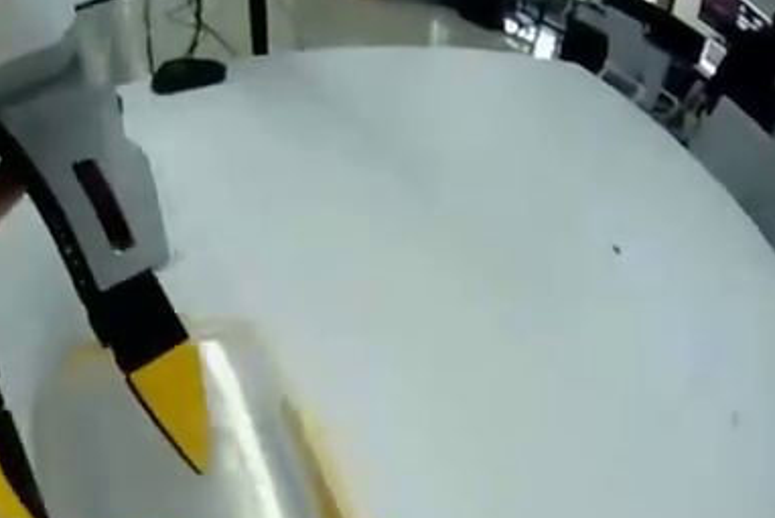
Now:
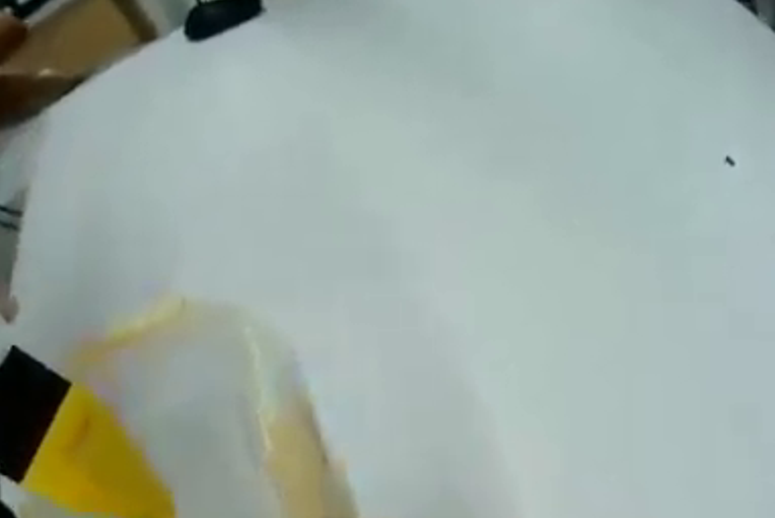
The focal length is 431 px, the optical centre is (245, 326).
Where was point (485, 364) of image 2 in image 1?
[420, 386]
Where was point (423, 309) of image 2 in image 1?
[368, 343]
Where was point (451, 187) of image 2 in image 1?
[389, 252]
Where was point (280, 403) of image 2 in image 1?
[250, 413]
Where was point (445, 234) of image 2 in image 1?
[384, 287]
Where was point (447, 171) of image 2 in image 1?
[386, 239]
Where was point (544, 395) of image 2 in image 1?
[468, 410]
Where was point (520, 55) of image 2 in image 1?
[450, 152]
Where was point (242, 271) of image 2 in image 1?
[209, 301]
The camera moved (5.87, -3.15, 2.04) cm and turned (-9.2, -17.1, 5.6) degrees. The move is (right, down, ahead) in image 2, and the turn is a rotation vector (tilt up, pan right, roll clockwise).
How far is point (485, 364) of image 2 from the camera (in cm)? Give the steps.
Match in image 1: (420, 386)
Lens distortion: too large to triangulate
Estimated depth ≈ 18.0 cm
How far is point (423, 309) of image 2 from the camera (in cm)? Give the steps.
Match in image 1: (368, 343)
Lens distortion: too large to triangulate
Estimated depth ≈ 20.4 cm
